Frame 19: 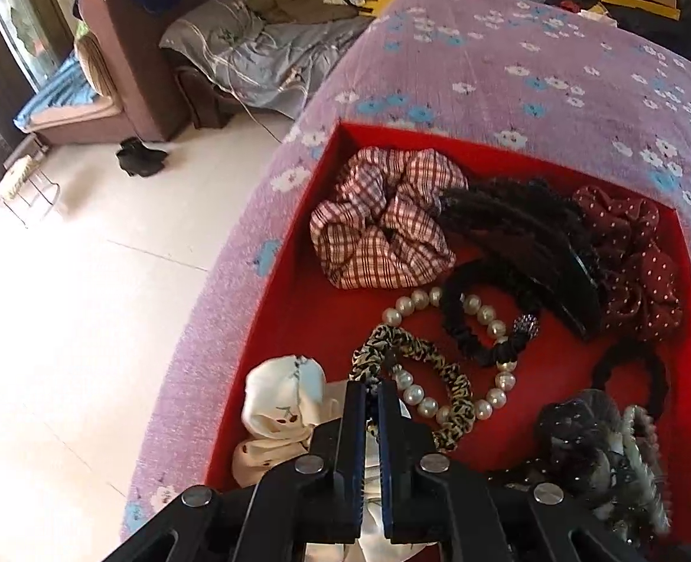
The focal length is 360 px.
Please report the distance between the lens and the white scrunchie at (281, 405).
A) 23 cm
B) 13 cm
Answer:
B)
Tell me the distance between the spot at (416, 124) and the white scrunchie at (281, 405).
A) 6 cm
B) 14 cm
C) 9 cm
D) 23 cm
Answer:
D)
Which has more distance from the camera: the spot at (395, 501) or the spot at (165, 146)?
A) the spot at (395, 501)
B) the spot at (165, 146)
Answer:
B)
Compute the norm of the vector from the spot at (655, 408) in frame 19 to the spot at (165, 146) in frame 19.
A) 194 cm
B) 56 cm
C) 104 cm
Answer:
A)
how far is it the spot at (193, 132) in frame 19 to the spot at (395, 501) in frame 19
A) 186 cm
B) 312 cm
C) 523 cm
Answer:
A)
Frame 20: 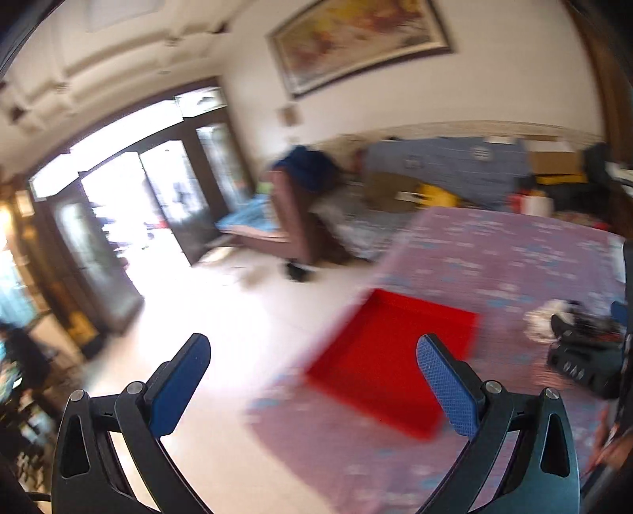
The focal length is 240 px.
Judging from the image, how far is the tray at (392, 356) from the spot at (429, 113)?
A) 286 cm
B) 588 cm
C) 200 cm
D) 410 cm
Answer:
C)
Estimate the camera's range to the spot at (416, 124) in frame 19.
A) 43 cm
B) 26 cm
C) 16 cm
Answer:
B)
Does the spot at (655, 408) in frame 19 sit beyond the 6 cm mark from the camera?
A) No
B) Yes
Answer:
B)
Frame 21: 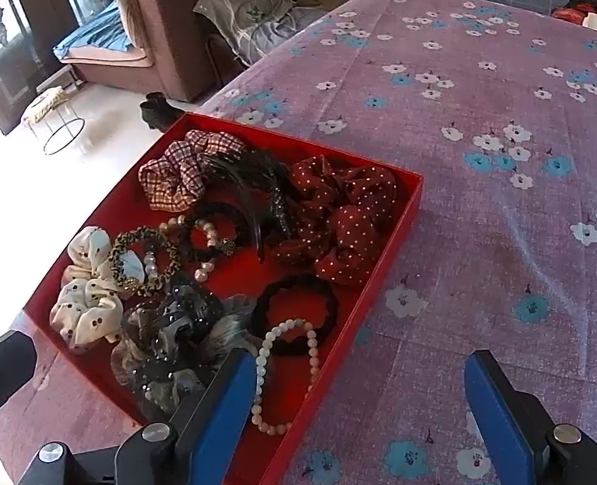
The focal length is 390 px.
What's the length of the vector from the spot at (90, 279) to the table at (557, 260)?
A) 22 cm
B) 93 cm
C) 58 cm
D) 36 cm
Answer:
D)
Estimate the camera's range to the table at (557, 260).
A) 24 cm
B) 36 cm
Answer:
A)
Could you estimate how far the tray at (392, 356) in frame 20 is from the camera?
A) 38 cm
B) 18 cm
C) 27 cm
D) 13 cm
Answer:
A)
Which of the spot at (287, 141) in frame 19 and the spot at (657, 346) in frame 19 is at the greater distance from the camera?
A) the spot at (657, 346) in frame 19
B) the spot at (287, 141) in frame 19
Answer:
B)
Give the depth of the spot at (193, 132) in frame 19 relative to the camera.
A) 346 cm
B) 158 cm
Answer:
B)
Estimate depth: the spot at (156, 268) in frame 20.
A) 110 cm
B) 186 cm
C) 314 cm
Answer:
C)
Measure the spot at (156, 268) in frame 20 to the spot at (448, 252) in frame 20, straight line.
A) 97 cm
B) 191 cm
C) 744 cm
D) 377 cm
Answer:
D)
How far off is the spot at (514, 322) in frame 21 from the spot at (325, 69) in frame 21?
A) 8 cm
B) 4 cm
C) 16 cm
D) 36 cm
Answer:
D)
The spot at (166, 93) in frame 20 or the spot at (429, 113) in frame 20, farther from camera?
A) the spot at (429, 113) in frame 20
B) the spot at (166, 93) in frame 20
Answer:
B)
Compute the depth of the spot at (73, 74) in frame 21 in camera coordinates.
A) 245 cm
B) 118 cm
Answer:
A)
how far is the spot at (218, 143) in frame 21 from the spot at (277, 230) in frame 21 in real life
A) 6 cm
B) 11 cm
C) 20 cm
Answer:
B)
